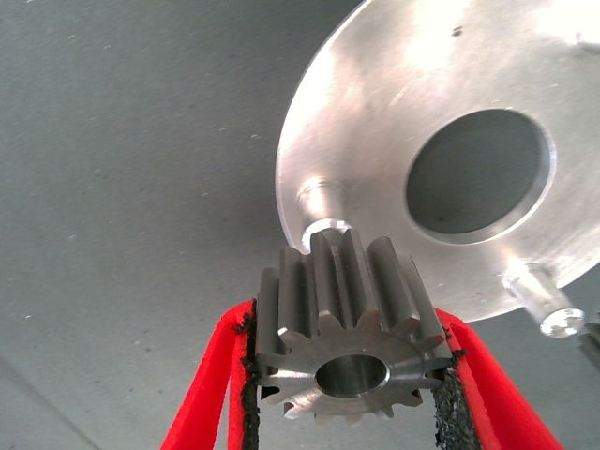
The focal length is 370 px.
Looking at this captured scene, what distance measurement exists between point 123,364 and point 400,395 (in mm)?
147

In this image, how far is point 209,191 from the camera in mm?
130

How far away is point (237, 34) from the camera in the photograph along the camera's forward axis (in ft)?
0.34

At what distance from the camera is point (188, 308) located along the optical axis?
0.16 metres

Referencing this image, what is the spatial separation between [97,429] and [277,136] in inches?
7.74

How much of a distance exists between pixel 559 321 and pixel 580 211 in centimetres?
4.2

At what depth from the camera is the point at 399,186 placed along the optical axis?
0.13 metres

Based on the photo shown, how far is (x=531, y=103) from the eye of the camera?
115 millimetres

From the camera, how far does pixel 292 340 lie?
0.07 m

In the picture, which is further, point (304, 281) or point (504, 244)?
point (504, 244)

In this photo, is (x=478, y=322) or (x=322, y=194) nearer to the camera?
(x=322, y=194)

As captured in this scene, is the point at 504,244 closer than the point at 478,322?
Yes

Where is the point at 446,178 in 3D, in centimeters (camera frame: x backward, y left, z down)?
(-13.1, -5.1, -1.8)

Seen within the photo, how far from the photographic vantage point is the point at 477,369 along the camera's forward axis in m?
0.07

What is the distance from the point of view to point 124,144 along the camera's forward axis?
120mm

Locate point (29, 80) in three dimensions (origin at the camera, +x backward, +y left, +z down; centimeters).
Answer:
(-10.8, 8.3, -4.5)

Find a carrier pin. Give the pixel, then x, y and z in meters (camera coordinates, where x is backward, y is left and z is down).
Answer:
[318, 202], at (-0.123, -0.004, -0.009)
